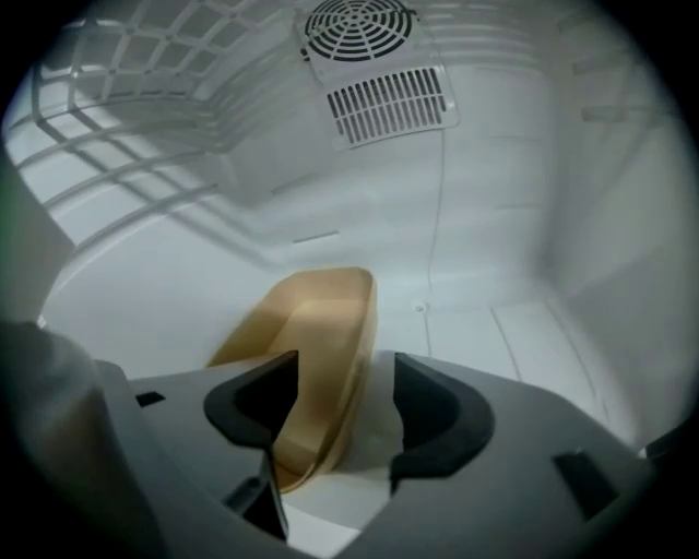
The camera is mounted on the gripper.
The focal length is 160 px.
The distance between the lens and the surface at (378, 273) is one hundred eighty-six millimetres.
The estimated depth of the surface at (455, 319) from the camera is one hundred thirty-three millimetres.
The range from the camera to the surface at (437, 321) is one hundred thirty-seven millimetres.
Seen from the camera, of the surface at (341, 232) and the surface at (375, 159) the further one is the surface at (341, 232).
The depth at the surface at (328, 249) is one hundred eighty-three millimetres.
